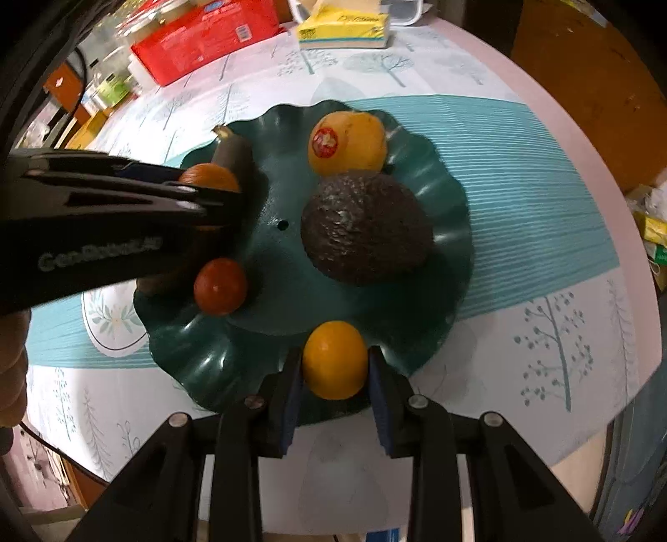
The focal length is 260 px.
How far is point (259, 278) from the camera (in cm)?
15.6
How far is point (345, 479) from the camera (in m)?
0.12
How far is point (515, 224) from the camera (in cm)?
15.2
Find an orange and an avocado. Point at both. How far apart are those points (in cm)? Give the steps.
Orange: pixel (334, 362), depth ≈ 10.4 cm
Avocado: pixel (367, 230), depth ≈ 10.2 cm
Gap in the image plane ≈ 5.6 cm
Depth gap = 10.4 − 10.2 = 0.2 cm
Straight-line distance = √(gap in the image plane² + depth gap²) = √(5.6² + 0.2²) = 5.6 cm
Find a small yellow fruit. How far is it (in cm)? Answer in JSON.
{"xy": [346, 140], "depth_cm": 12.4}
